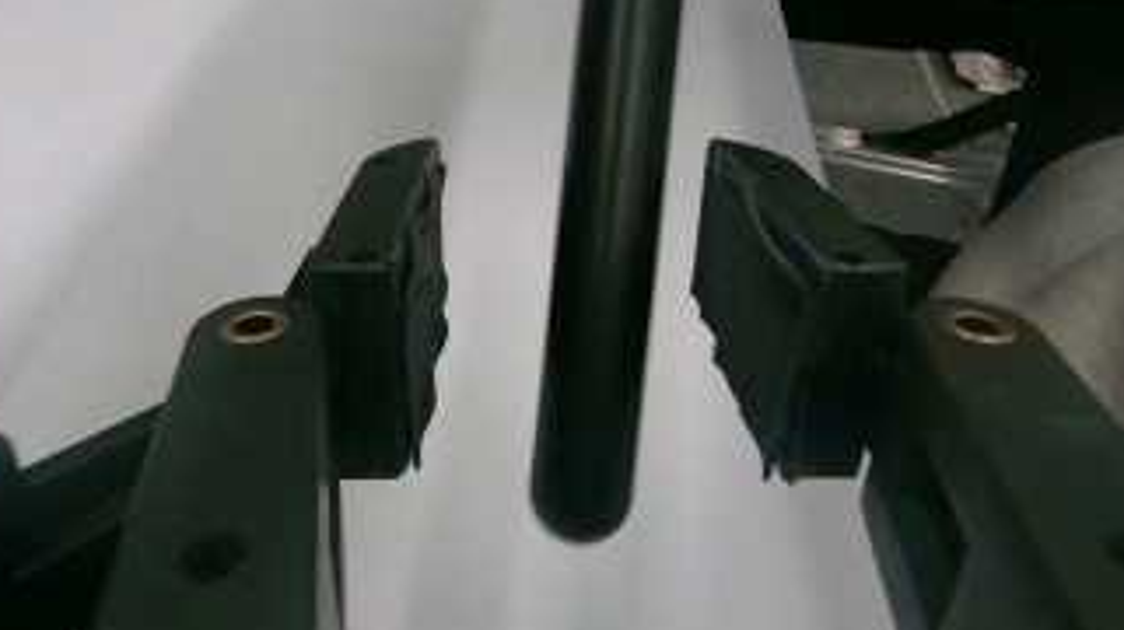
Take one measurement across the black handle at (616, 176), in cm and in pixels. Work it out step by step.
Physical size ≈ 1.1 cm
Edge pixels: (564, 171), (662, 181)
Size in the image = √((662 - 564)² + (181 - 171)²) = 99 px
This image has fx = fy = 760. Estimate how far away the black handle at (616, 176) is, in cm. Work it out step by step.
Depth = focal length × physical size / size in the image = 760 × 1.1 / 99 = 8.4 cm
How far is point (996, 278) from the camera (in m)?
0.275
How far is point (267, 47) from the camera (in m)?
0.274
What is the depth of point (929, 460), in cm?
7.0
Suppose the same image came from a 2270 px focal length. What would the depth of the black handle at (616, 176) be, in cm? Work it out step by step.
Depth = focal length × physical size / size in the image = 2270 × 1.1 / 99 = 25.2 cm
